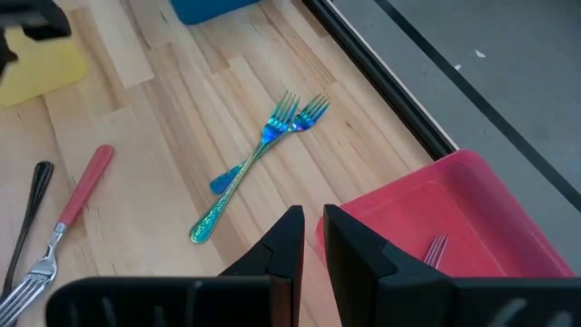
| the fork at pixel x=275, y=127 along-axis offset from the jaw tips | 26 cm |
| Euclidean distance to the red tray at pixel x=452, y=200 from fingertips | 29 cm |
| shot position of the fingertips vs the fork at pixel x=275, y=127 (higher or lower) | lower |
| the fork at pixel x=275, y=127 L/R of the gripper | left |
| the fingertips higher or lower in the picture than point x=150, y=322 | higher |
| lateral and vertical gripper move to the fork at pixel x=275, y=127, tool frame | 3 cm to the left, 3 cm down |
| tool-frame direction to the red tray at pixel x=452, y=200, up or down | down |
